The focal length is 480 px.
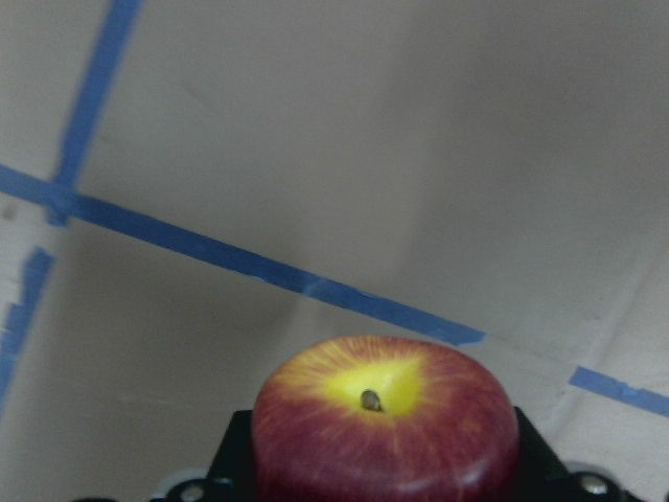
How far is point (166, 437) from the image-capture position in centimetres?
21.0

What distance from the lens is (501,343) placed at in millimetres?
219

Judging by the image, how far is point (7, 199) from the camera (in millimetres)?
178

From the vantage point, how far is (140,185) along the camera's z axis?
0.18 m

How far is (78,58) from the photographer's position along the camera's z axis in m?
0.17

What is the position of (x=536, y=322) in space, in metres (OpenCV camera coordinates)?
(0.090, 0.031, 0.218)

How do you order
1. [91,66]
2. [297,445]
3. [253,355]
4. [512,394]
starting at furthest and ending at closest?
[512,394], [253,355], [91,66], [297,445]

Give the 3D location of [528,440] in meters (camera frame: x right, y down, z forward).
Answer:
(0.050, 0.049, 0.127)

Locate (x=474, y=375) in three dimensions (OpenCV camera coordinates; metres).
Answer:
(0.036, 0.032, 0.126)

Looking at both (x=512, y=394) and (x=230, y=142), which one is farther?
(x=512, y=394)

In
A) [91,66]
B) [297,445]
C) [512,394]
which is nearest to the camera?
[297,445]

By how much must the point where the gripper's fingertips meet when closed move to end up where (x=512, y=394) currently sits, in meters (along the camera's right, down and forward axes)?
(0.069, 0.009, 0.066)

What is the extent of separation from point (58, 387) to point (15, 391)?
0.055ft

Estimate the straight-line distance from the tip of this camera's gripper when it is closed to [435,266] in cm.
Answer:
7.5

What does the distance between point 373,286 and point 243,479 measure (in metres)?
0.10

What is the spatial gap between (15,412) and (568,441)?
0.821ft

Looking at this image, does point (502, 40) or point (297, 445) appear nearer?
point (297, 445)

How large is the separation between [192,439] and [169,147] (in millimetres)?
125

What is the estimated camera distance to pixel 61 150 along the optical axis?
0.578 ft

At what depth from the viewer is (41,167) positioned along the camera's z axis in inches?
6.97

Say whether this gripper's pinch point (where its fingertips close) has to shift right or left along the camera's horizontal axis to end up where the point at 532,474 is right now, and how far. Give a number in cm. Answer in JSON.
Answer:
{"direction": "right", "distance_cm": 3.6}

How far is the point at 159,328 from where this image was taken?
0.648 ft

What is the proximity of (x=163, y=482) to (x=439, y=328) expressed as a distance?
0.14 metres

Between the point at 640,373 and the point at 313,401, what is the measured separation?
191 millimetres

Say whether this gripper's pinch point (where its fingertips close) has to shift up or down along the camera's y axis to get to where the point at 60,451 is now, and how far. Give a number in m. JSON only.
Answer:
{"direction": "down", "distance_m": 0.027}

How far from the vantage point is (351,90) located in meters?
0.18
